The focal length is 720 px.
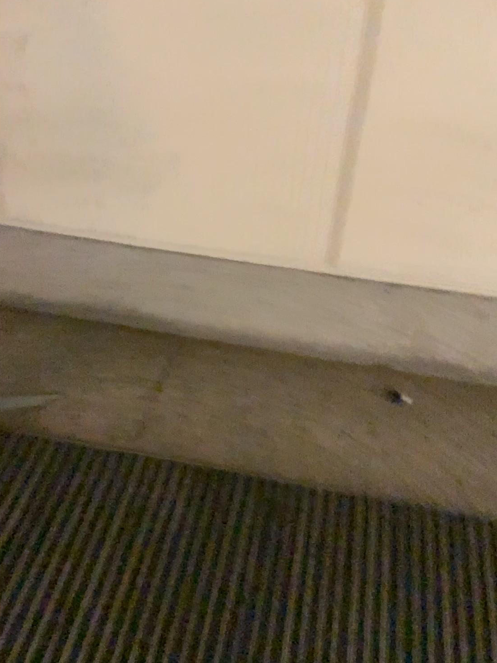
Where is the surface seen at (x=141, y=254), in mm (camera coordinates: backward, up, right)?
(-1982, 211, -294)

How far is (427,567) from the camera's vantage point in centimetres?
156

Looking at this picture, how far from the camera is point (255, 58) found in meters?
1.62

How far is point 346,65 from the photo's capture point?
160cm

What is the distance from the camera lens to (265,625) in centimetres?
143

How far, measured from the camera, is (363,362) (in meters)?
2.08

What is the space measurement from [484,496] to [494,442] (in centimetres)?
18

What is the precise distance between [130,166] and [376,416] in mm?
905

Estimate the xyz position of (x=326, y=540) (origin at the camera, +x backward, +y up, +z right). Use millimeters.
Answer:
(-1606, -470, 175)

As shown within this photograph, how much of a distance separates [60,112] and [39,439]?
0.80 metres

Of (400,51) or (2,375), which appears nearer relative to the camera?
(400,51)

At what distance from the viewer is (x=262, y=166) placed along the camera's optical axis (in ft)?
5.83

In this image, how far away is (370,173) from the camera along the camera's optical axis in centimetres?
175

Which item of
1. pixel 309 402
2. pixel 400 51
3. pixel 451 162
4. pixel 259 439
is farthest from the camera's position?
pixel 309 402

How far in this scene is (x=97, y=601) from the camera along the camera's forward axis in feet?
4.75

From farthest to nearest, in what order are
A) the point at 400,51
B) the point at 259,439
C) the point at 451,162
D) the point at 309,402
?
the point at 309,402 → the point at 259,439 → the point at 451,162 → the point at 400,51

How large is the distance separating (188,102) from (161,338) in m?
0.71

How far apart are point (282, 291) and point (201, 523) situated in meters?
0.69

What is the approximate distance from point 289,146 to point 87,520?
38.8 inches

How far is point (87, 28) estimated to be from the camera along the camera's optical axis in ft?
5.34

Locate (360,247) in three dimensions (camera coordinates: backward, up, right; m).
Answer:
(-1.88, 0.22, 0.29)

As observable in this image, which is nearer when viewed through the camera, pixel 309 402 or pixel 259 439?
pixel 259 439
